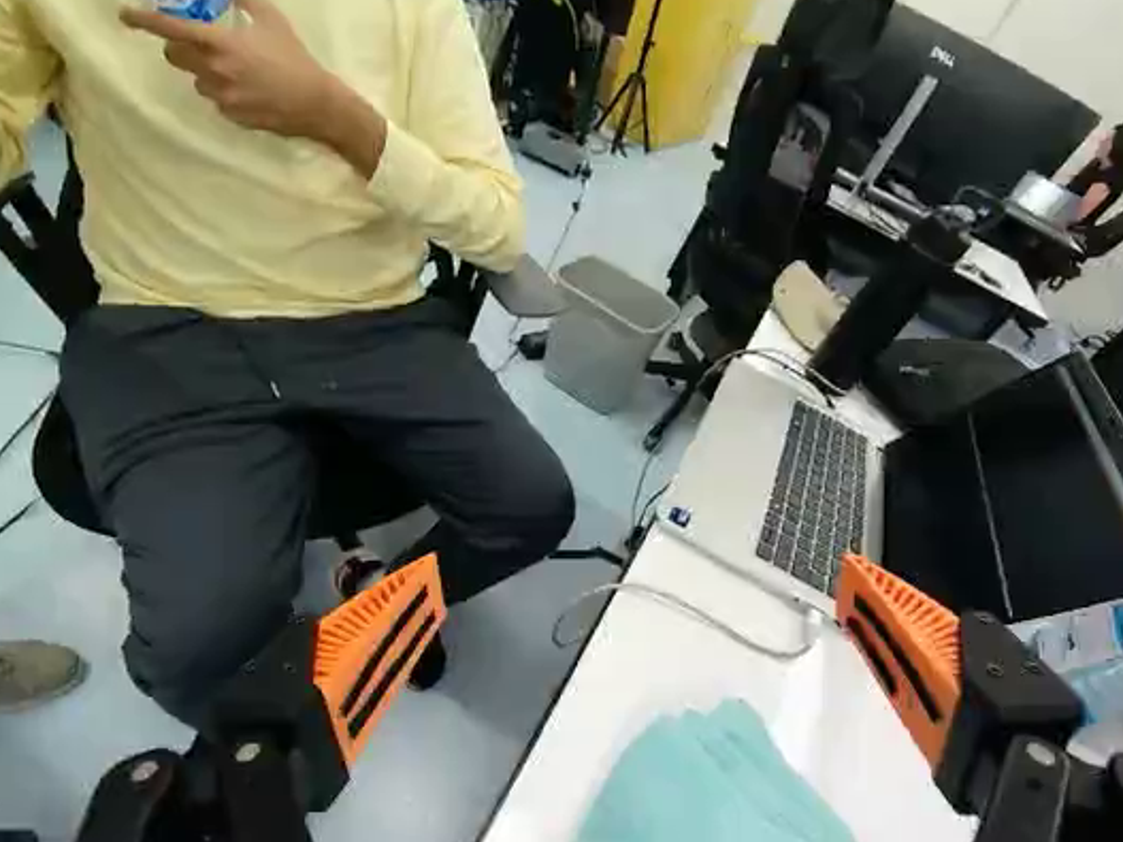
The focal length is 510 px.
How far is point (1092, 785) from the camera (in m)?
0.10
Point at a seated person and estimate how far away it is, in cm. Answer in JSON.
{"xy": [282, 160], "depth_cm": 50.5}
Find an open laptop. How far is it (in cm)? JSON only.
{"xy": [823, 491], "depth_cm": 54.2}
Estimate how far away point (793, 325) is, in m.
0.78
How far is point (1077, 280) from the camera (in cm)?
364.6
